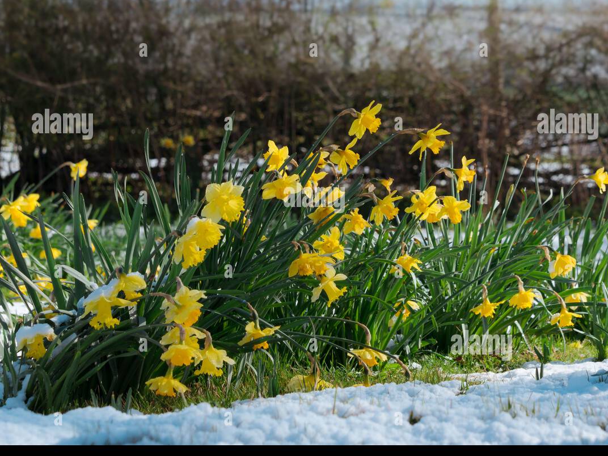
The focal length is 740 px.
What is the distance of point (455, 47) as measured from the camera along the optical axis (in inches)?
315

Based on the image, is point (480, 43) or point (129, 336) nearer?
point (129, 336)

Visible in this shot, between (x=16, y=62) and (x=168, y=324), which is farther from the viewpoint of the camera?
(x=16, y=62)

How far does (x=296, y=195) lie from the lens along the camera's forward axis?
2826 mm

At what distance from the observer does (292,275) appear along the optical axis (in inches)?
93.1

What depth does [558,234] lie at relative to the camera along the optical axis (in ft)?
11.9

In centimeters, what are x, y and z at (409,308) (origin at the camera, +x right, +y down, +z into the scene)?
(41, 31, 284)

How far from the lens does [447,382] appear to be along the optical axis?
2533 millimetres

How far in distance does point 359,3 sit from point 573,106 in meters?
2.61

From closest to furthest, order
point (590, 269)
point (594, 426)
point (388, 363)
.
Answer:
point (594, 426), point (388, 363), point (590, 269)

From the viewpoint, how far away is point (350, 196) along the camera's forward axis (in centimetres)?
272

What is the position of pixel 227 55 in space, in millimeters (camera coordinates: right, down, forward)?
(-819, -1834, 7890)

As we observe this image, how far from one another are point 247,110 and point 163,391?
6247mm

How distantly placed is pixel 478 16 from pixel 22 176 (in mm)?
5461

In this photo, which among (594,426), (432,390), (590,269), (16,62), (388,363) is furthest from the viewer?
(16,62)

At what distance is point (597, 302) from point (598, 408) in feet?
3.78

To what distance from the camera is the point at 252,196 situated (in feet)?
8.24

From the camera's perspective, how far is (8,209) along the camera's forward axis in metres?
3.64

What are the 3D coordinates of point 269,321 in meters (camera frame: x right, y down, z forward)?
(-0.12, 0.32, 2.51)

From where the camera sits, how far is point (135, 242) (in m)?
2.57

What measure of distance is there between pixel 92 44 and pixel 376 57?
3112 millimetres

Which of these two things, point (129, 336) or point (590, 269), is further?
point (590, 269)

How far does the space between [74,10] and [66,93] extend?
0.93 m
